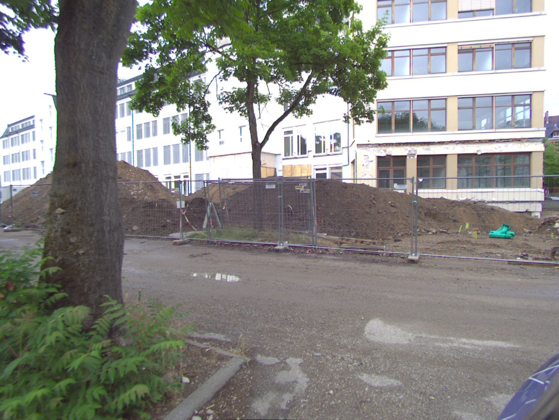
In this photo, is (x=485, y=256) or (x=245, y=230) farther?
(x=245, y=230)

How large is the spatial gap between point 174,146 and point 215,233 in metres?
38.8

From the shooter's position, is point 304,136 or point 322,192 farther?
point 304,136

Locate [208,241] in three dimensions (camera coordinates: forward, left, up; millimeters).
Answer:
(11118, 2307, -987)

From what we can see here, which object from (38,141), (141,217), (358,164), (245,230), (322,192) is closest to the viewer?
(245,230)

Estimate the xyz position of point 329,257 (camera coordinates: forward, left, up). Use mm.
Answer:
(8841, -1260, -1144)

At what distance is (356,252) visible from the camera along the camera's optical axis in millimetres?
9636

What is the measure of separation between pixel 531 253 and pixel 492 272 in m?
3.41

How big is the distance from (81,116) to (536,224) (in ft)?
62.5

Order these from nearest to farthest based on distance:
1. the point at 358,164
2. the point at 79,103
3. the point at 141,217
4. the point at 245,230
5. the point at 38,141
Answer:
the point at 79,103
the point at 245,230
the point at 141,217
the point at 358,164
the point at 38,141

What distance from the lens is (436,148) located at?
26.8 metres

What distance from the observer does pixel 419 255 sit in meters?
8.59

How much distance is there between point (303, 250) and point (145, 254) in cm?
426

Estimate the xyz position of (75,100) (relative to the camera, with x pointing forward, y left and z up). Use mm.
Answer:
(2550, 1554, 800)

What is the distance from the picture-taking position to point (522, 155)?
26.7m

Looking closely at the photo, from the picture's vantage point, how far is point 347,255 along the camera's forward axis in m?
9.19

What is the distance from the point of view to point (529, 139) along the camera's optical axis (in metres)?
26.1

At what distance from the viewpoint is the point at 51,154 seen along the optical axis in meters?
61.2

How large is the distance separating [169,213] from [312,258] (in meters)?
7.81

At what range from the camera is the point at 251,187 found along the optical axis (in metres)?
10.1

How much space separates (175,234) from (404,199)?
35.8ft

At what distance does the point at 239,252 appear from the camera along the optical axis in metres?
9.26

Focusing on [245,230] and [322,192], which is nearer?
[245,230]
